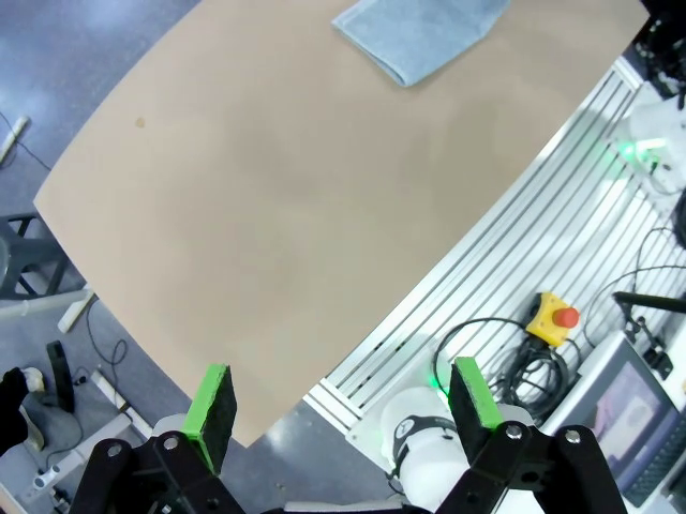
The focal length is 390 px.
> Check which of the spot at pixel (573, 375) and the spot at pixel (548, 85) is farther from the camera. Reply in plain English.
Of the spot at pixel (573, 375) and the spot at pixel (548, 85), the more remote from the camera is the spot at pixel (573, 375).
> what is distance of the spot at pixel (359, 357) to the camera
Reply in plain English.
The distance between the lens and the spot at pixel (359, 357) is 70.6 cm.
> Tell me if the spot at pixel (17, 254) is farther away than the spot at pixel (532, 85).
Yes.
> What's the z-distance of the spot at pixel (309, 157) from the camera? Reply in plain English.
The distance from the camera to the spot at pixel (309, 157) comes out to 55.2 cm.
> Depth estimate for the spot at pixel (113, 175), please. Reply in plain English.
The depth of the spot at pixel (113, 175) is 56.1 cm.
> distance the spot at pixel (17, 254) and the spot at pixel (532, 85)
Reply in plain English.
distance from the spot at pixel (17, 254) to the spot at pixel (532, 85) is roughly 164.4 cm
